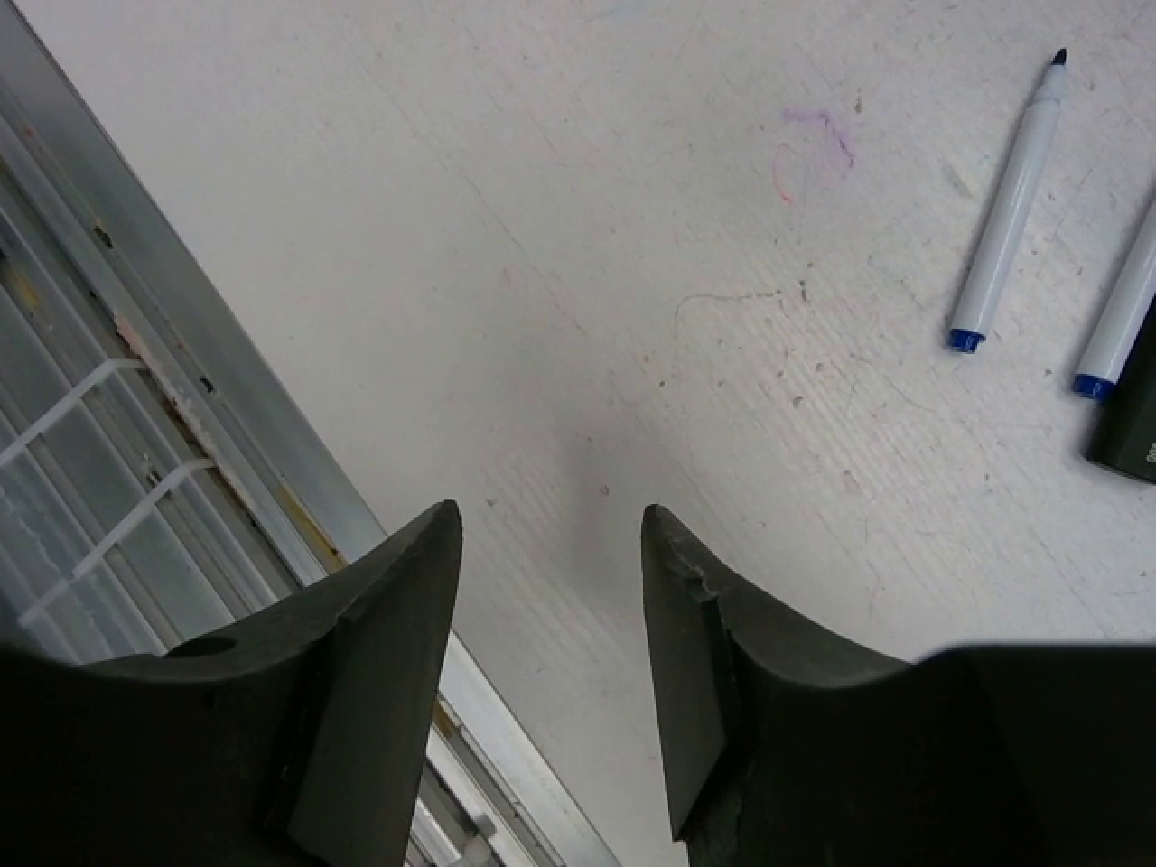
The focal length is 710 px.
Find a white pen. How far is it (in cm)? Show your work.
Pixel: (1037, 127)
Edge pixels: (961, 350), (1067, 48)
Size in pixels = sqrt((1067 - 961)^2 + (350 - 48)^2) = 320 px
Real size ≈ 8.9 cm
Depth = focal length * real size / size in pixels = 710 * 8.9 / 320 = 19.7 cm
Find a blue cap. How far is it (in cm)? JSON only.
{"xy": [965, 342], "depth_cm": 20.3}
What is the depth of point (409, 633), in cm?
10.7
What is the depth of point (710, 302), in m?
0.22
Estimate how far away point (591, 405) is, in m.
0.23
